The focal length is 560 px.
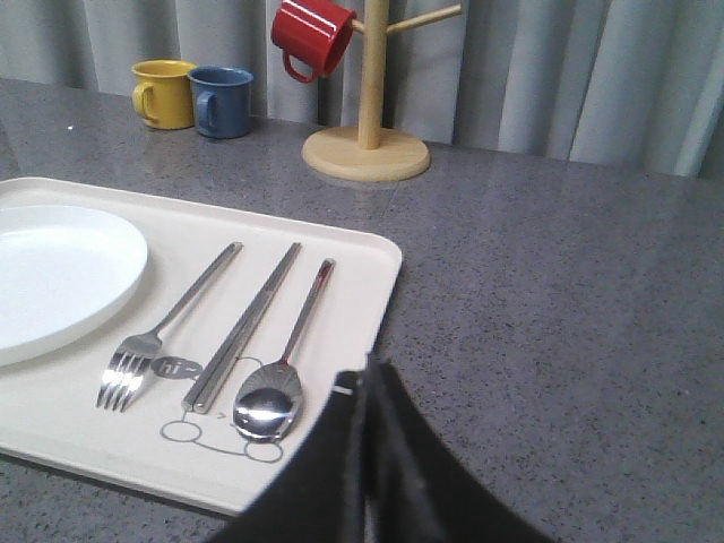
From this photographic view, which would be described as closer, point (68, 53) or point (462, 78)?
point (462, 78)

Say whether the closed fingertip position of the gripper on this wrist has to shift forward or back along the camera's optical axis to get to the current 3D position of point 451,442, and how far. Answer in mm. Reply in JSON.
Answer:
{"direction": "forward", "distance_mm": 191}

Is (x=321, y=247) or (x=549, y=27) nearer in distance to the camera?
(x=321, y=247)

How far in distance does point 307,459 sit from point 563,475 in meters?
0.258

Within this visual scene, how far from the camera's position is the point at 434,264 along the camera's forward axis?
463 millimetres

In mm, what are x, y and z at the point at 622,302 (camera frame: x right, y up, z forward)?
(204, -34, 432)

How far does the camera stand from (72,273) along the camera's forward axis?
414 millimetres

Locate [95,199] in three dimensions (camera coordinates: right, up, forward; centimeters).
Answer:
(-24.1, 5.4, 51.4)

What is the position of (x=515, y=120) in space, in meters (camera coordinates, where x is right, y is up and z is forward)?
(0.190, 0.168, 0.680)

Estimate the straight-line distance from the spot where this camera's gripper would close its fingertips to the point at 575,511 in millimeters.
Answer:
212

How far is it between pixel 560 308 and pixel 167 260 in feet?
1.000

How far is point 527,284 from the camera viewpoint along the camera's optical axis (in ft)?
1.459

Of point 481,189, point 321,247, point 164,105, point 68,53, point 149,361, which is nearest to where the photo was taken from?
point 149,361

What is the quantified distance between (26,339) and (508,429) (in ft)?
0.928

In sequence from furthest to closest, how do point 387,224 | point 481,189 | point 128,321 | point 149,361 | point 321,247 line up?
point 481,189
point 387,224
point 321,247
point 128,321
point 149,361

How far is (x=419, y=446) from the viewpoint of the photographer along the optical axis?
3.24 inches

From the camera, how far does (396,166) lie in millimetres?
606

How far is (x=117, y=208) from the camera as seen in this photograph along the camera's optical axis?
1.656ft

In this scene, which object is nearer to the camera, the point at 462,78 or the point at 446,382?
the point at 446,382

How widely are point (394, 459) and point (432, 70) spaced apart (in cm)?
65.0

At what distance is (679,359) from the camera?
1.242 feet

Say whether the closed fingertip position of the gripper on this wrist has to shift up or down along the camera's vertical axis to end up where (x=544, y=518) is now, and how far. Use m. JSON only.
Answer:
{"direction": "down", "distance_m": 0.094}

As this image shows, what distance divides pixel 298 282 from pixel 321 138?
0.286m

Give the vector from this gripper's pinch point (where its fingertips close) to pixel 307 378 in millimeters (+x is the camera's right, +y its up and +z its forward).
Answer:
(-35, -42, 226)

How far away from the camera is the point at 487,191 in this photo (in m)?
0.593

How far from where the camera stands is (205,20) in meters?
0.718

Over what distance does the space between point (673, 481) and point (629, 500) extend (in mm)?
31
